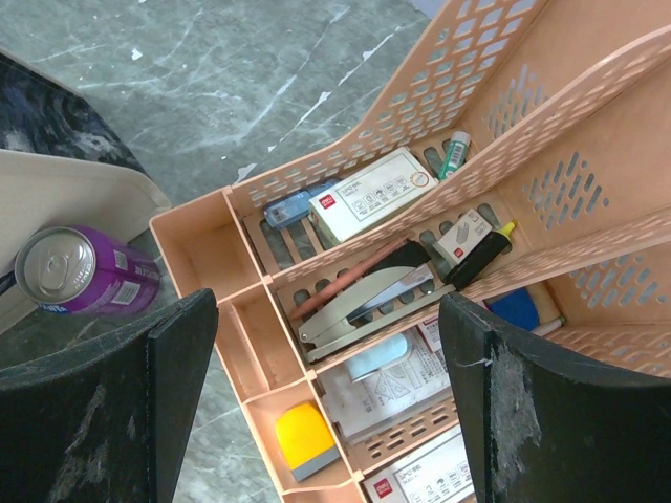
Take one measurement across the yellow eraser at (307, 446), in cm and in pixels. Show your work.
Physical size ≈ 5.4 cm
Edges: (288, 409), (320, 470)
Apparent size = sqrt((320 - 288)^2 + (470 - 409)^2) = 69 px
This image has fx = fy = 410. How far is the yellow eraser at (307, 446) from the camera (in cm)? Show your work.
Distance = focal length * physical size / apparent size = 410 * 5.4 / 69 = 32.1 cm
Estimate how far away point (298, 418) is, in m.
0.341
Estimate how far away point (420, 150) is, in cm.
44.4
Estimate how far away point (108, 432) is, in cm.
7.7
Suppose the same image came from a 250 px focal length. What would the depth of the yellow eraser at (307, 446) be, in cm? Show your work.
Distance = focal length * physical size / apparent size = 250 * 5.4 / 69 = 19.6 cm
